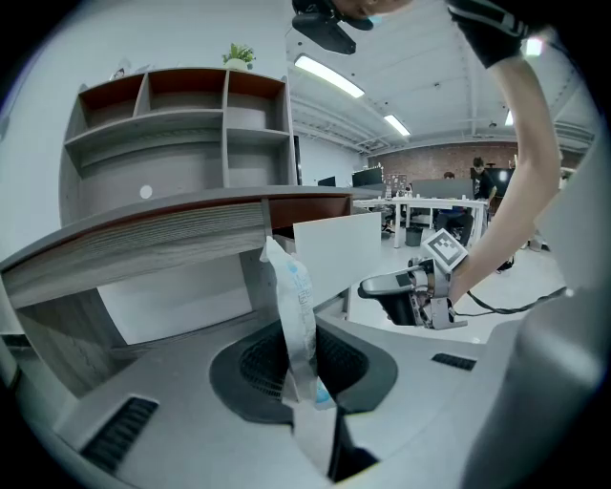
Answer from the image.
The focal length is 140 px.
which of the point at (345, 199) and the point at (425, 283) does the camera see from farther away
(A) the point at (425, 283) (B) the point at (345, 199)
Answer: B
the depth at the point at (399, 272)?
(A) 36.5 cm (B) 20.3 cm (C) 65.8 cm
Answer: B
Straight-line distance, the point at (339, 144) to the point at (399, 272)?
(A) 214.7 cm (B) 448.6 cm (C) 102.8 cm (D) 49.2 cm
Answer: B
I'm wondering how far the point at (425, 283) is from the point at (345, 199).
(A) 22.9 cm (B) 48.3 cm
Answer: A
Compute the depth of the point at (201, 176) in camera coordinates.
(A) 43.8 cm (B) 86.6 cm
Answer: A
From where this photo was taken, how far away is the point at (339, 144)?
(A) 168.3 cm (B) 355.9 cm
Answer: B
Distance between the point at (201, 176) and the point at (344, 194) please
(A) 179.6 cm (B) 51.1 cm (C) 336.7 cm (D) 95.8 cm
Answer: B
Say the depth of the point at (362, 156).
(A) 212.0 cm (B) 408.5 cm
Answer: B
